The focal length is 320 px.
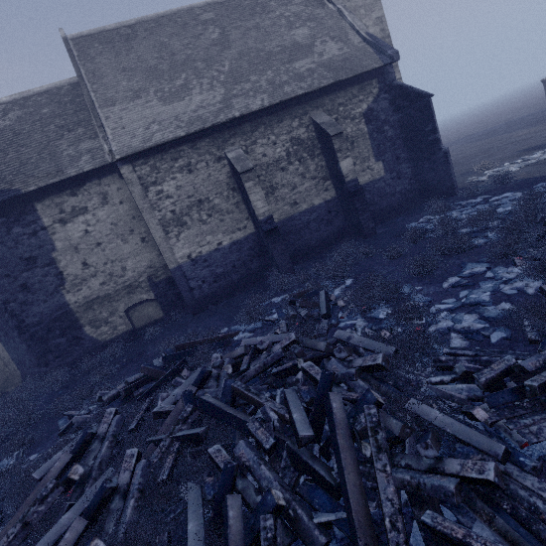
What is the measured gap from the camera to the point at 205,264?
13675 mm

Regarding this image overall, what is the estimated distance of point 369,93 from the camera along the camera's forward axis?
14.8 meters

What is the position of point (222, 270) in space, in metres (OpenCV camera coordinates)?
(-2.20, -0.12, 13.93)

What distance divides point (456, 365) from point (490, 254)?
4835 mm

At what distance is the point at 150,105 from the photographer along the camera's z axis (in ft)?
42.9

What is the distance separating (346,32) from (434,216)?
33.7 feet

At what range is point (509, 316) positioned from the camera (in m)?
5.38

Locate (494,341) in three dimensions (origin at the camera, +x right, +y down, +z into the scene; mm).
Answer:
(3733, 1156, 5375)

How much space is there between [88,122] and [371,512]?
52.1ft

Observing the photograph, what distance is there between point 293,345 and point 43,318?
36.6ft

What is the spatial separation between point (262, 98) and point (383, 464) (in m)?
13.6

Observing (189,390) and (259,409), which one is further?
(189,390)

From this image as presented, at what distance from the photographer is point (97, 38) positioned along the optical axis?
14191 mm

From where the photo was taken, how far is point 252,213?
13.5 metres

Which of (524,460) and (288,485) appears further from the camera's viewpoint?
(288,485)

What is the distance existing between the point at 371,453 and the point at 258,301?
311 inches

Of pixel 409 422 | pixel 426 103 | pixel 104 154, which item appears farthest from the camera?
pixel 426 103

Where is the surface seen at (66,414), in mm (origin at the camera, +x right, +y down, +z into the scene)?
(-5827, 3975, 9052)

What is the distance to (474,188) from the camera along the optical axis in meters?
14.2

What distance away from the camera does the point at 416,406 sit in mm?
4313

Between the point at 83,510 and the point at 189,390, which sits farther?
the point at 189,390

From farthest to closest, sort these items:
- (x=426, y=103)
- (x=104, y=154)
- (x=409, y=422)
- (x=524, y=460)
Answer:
(x=426, y=103)
(x=104, y=154)
(x=409, y=422)
(x=524, y=460)

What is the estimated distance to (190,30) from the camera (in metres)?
14.7
